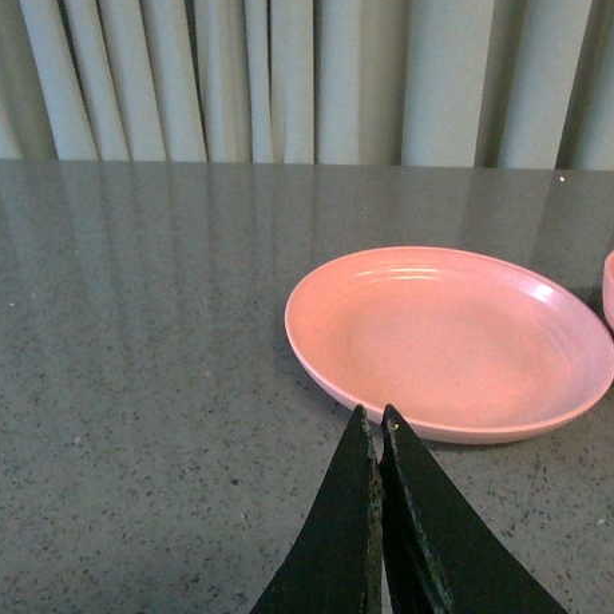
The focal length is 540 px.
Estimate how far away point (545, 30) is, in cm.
61.6
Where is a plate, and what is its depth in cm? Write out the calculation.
Pixel: (486, 353)
Endpoints: (289, 297), (604, 391)
Size in the image = sqrt((604 - 289)^2 + (391 - 297)^2) = 329 px
Actual size: about 18.4 cm
Depth = focal length * actual size / size in the image = 540 * 18.4 / 329 = 30.2 cm
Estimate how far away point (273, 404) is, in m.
0.292
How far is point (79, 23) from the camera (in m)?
0.605
